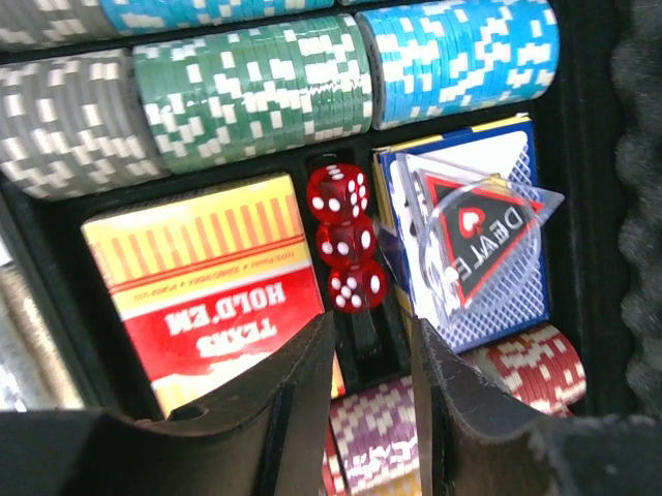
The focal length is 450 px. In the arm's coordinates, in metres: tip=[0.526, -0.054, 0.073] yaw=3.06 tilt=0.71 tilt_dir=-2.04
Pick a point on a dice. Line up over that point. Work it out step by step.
Dice: pixel (344, 240)
Going straight down, the gripper lands at: (351, 299)
Gap right in the image ≈ -0.003 m
Gap up in the image ≈ 0.024 m
Image right, in the arm's axes = (cos(yaw), sin(yaw)) = (cos(3.06), sin(3.06)) = (-0.997, 0.082)
Image up, in the arm's axes = (-sin(yaw), cos(yaw)) = (-0.082, -0.997)
Move = gap right × image right + gap up × image up = -0.003 × (-0.997, 0.082) + 0.024 × (-0.082, -0.997) = (0.001, -0.024) m
Target = tip + move = (0.526, -0.054) + (0.001, -0.024) = (0.527, -0.078) m
Length of the move = √(0.001² + (-0.024)²) = 0.024 m
Lined up before the move (within 0.02 m)? 0.024 ≥ 0.02, so no
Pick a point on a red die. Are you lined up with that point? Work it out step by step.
Red die: pixel (338, 193)
Going straight down, the gripper lands at: (351, 299)
Gap right in the image ≈ -0.006 m
Gap up in the image ≈ 0.042 m
Image right, in the arm's axes = (cos(yaw), sin(yaw)) = (cos(3.06), sin(3.06)) = (-0.997, 0.082)
Image up, in the arm's axes = (-sin(yaw), cos(yaw)) = (-0.082, -0.997)
Move = gap right × image right + gap up × image up = -0.006 × (-0.997, 0.082) + 0.042 × (-0.082, -0.997) = (0.003, -0.042) m
Target = tip + move = (0.526, -0.054) + (0.003, -0.042) = (0.529, -0.096) m
Length of the move = √(0.003² + (-0.042)²) = 0.042 m
Lined up (within 0.02 m)? 0.042 ≥ 0.02, so no
